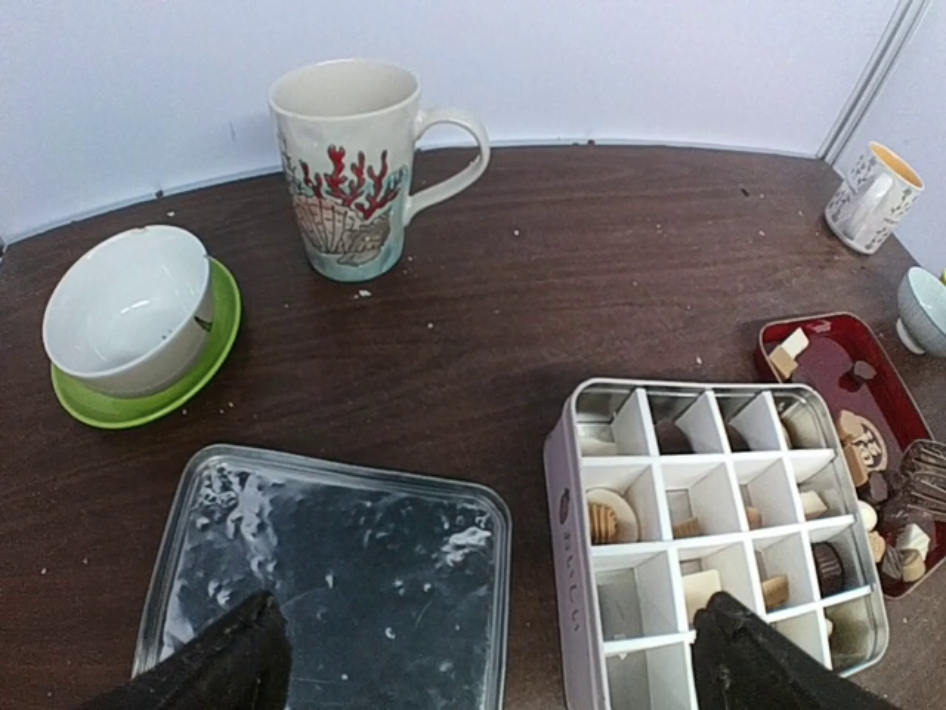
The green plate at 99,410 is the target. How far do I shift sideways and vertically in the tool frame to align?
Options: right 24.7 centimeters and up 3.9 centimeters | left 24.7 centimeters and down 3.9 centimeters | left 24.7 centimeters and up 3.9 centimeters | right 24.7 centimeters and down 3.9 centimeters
left 24.7 centimeters and down 3.9 centimeters
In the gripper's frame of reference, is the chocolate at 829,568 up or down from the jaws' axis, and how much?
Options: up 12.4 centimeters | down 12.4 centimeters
down 12.4 centimeters
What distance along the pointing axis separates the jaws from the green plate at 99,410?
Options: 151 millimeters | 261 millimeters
151 millimeters
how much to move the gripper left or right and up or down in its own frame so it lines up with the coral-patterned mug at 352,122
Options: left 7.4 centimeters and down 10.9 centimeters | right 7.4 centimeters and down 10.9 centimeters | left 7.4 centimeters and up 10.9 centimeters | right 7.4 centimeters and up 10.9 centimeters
left 7.4 centimeters and up 10.9 centimeters
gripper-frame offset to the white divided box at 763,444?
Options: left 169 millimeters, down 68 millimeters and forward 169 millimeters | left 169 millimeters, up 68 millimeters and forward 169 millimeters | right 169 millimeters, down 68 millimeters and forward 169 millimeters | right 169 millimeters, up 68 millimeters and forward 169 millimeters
right 169 millimeters, down 68 millimeters and forward 169 millimeters
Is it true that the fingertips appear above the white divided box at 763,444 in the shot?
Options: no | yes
no
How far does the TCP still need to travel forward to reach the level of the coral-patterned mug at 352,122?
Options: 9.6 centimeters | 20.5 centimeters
20.5 centimeters
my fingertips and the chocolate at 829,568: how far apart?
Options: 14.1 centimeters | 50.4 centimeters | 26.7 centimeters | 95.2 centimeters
26.7 centimeters
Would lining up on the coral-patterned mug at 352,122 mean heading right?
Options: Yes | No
No
